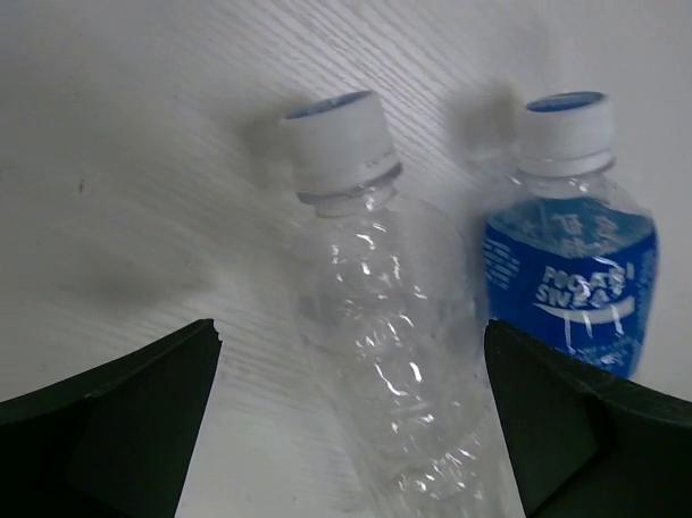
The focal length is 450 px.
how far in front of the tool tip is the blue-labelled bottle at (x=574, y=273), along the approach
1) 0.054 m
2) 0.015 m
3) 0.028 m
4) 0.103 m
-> 2
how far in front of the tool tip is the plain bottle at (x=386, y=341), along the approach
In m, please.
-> 0.022 m
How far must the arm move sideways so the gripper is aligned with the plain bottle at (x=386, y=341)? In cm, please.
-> right 1.5 cm
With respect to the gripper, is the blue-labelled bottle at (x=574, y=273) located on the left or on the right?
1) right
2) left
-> 1
